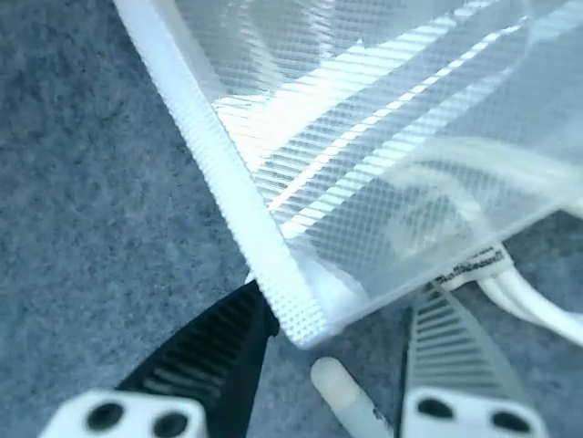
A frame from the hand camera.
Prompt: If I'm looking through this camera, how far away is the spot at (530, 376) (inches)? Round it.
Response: 5 in.

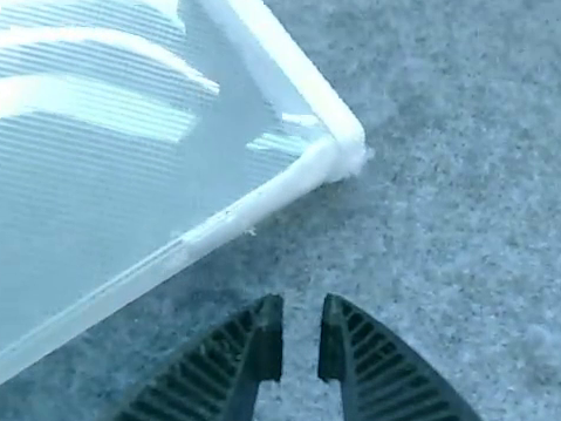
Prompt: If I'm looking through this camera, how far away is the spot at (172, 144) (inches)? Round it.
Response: 7 in.

